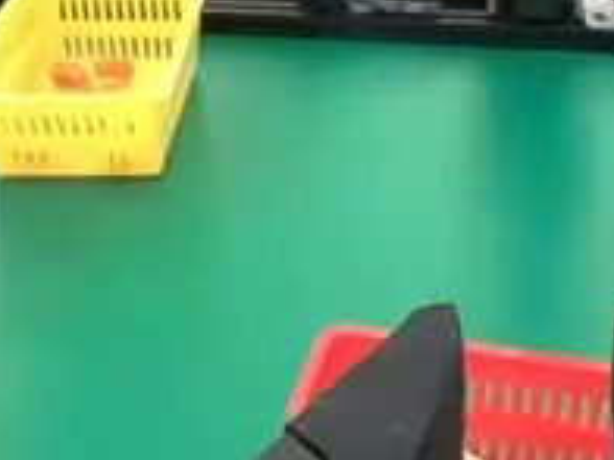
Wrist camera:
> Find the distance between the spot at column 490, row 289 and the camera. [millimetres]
Around 477 millimetres.
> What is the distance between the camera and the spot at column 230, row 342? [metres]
Around 0.457 metres.
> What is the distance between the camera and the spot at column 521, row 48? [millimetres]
Looks like 677 millimetres.
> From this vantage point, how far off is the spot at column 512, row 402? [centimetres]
Estimated at 36.5 centimetres.
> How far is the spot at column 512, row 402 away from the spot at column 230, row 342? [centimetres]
Somewhere around 14.2 centimetres.
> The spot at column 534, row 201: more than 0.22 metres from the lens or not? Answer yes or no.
Yes.
